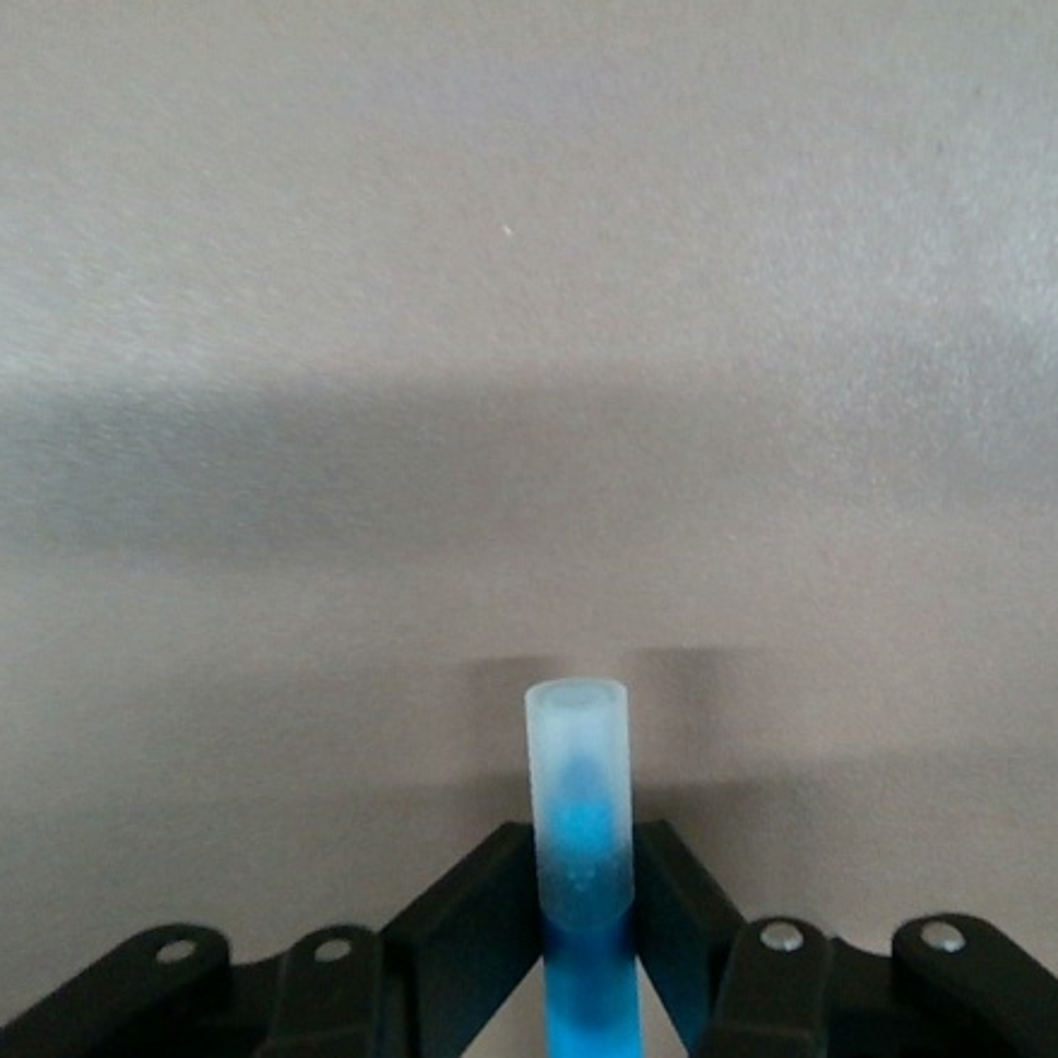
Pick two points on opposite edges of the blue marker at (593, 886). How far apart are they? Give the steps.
Actual size ≈ 1.4 cm
Edges: (540, 889), (634, 885)
Size in pixels = sqrt((634 - 540)^2 + (889 - 885)^2) = 94 px
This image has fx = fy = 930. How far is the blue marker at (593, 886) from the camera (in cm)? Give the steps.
Distance from the camera = focal length * actual size / size in pixels = 930 * 1.4 / 94 = 13.9 cm
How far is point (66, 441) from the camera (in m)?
0.16
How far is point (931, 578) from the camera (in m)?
0.16
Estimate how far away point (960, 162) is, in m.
0.15
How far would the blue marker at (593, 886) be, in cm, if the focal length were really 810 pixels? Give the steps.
Distance from the camera = focal length * actual size / size in pixels = 810 * 1.4 / 94 = 12.1 cm
